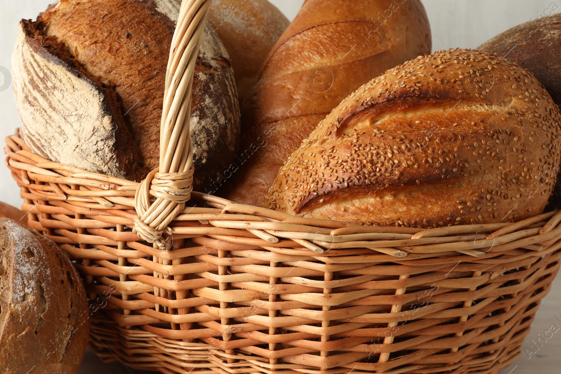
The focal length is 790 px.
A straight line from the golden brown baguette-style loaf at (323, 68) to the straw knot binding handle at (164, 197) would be 0.182 meters long.
